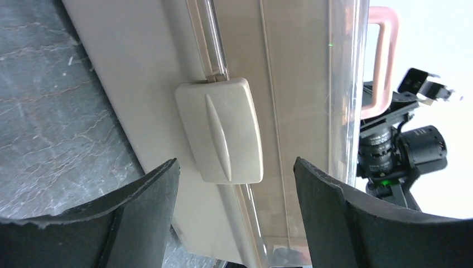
Operator: Work out how far left or right the handle at (381, 15) is from the claw. Measure in centimeters.
Robot: 14.2 cm to the right
Operator: How far is the handle at (381, 15) beyond where the jaws currently end, along the gripper axis? Measure in centimeters.
Robot: Roughly 15.9 cm
